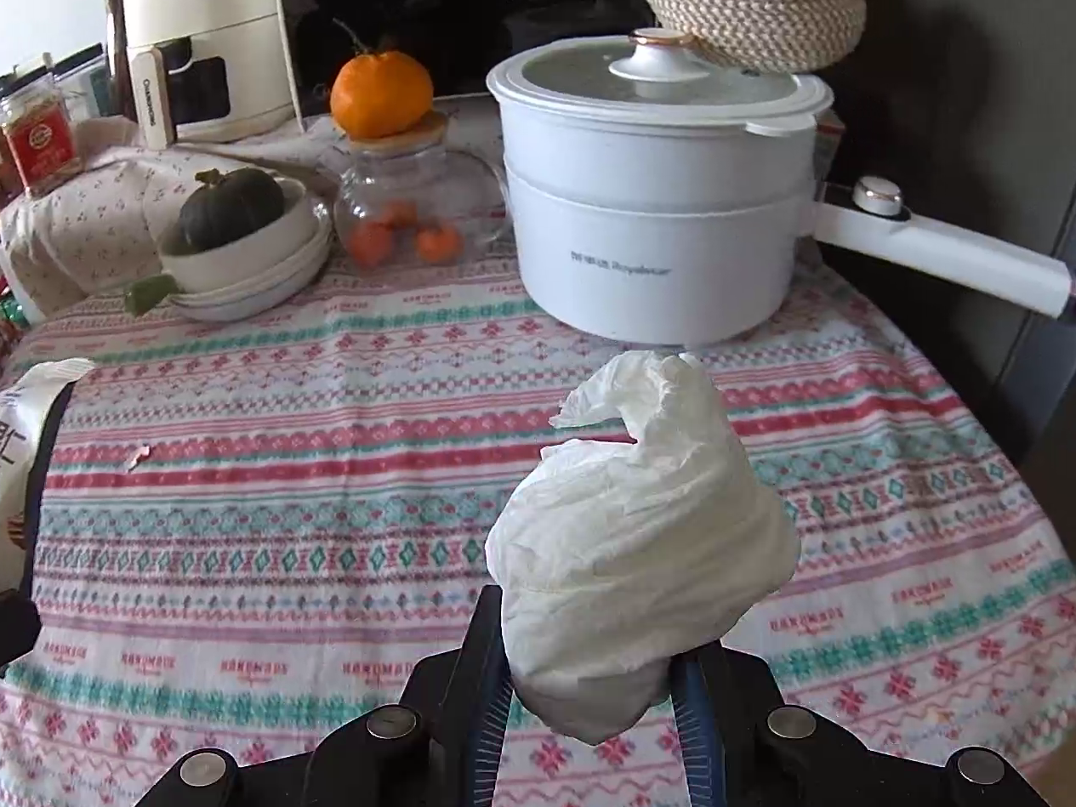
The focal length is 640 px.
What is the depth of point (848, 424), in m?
0.40
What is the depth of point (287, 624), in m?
0.30
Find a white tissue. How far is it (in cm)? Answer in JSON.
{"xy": [626, 556], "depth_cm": 8.2}
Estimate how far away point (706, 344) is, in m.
0.45
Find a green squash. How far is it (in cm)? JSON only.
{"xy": [239, 202], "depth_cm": 45.6}
